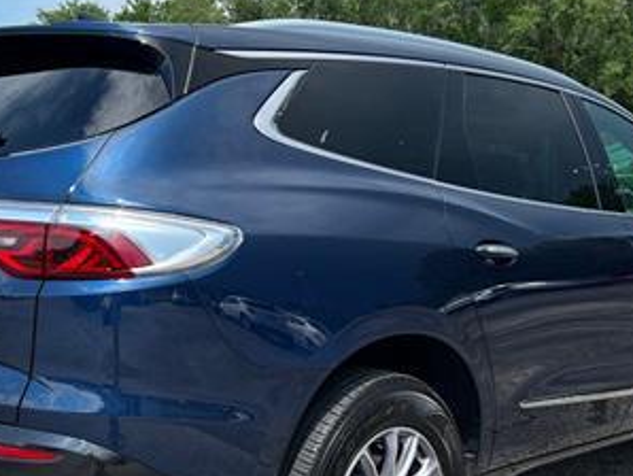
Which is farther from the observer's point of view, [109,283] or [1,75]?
[1,75]

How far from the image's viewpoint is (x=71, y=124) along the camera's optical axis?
285cm

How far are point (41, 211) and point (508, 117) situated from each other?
1928 mm

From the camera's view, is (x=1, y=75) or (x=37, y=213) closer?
(x=37, y=213)

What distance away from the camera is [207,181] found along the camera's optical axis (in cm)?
279

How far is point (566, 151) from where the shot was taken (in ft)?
13.7

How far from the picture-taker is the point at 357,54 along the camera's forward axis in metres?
3.45

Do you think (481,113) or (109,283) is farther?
(481,113)

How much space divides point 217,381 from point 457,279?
3.18 ft

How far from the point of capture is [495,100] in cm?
393

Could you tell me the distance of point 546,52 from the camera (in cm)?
3602

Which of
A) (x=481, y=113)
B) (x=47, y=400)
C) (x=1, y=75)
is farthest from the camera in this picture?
(x=481, y=113)

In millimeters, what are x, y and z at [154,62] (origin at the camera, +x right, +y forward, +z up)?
(-436, 2926, 467)

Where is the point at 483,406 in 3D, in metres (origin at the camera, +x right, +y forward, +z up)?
(0.54, 3.50, -0.55)

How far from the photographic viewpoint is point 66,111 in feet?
9.48

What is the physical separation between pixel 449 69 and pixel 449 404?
3.78ft

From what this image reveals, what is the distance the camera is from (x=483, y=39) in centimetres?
3804

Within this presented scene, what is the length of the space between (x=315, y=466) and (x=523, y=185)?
1440mm

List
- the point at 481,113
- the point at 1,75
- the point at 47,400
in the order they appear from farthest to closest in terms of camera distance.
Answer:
the point at 481,113 > the point at 1,75 > the point at 47,400

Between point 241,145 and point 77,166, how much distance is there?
0.45m

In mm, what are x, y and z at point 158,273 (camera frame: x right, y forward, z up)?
(-384, 2615, -85)

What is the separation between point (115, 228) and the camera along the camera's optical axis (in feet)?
8.57

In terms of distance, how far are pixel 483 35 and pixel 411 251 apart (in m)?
36.0
